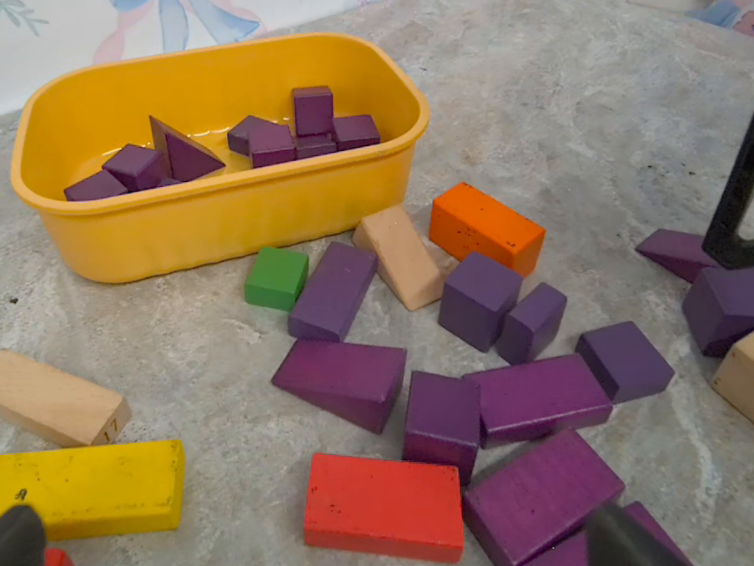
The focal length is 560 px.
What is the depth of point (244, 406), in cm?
26.8
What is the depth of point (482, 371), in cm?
26.3
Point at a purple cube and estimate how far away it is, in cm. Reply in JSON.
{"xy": [630, 370], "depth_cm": 26.2}
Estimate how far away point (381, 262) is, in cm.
32.5
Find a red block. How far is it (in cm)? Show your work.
Pixel: (380, 505)
Edge pixels: (307, 501), (461, 515)
Size in pixels = √((461 - 307)² + (515 - 501)²) = 155 px
True size ≈ 5.9 cm
Depth = focal length × true size / size in pixels = 560 × 5.9 / 155 = 21.3 cm
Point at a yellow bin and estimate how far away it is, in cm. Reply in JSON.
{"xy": [124, 237], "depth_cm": 29.8}
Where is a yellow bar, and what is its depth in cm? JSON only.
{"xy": [103, 487], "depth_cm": 22.5}
